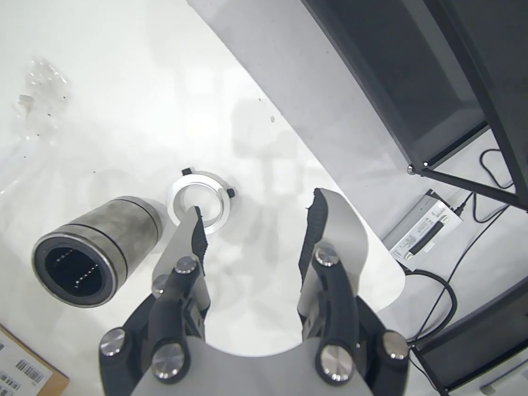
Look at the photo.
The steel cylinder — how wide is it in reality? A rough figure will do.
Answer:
5 cm.
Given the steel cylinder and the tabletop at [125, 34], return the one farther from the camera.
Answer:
The tabletop.
